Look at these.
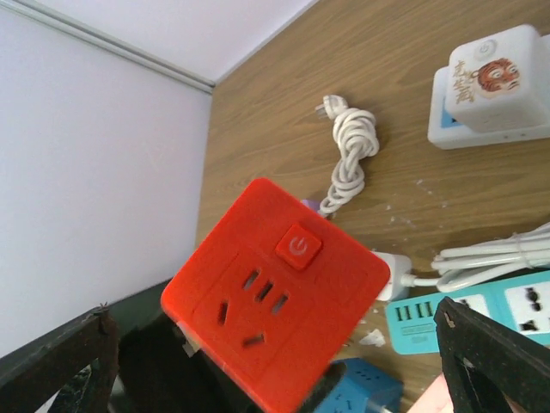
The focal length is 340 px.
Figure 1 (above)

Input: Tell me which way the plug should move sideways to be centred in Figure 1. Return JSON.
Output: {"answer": "left"}
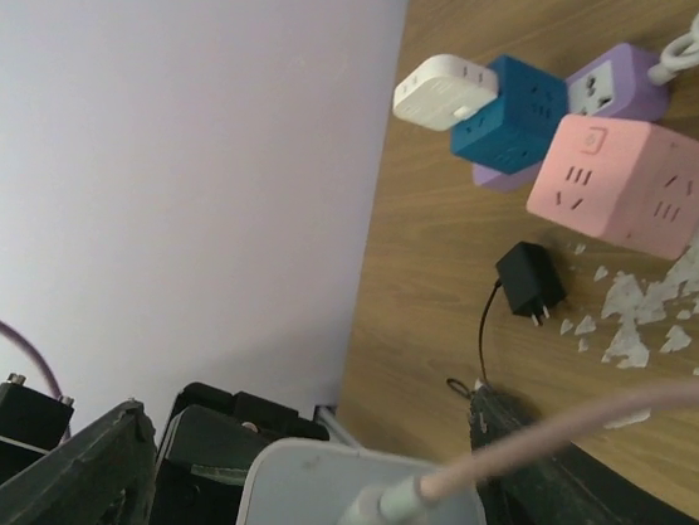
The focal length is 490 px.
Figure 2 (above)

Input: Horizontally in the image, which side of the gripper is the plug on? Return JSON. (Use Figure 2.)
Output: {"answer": "right"}
